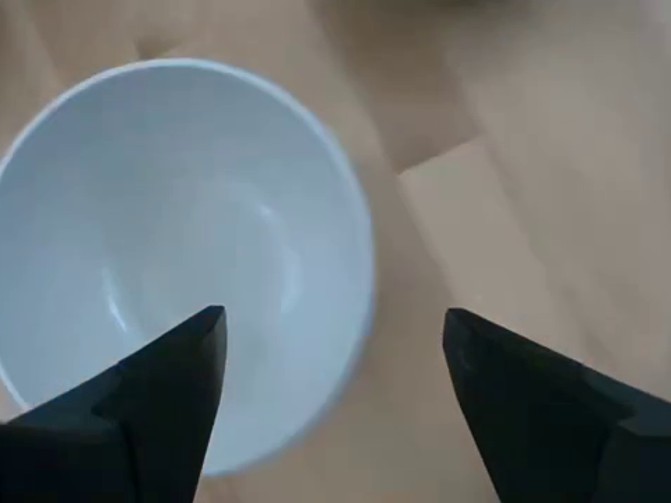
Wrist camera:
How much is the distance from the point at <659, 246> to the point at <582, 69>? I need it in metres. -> 0.098 metres
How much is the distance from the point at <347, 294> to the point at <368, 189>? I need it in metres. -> 0.075 metres
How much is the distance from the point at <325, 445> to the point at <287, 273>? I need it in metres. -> 0.091 metres
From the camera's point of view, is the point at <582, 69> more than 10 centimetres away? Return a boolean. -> true
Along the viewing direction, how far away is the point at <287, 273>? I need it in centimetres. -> 23.9 centimetres
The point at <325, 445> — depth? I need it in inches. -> 9.2 inches
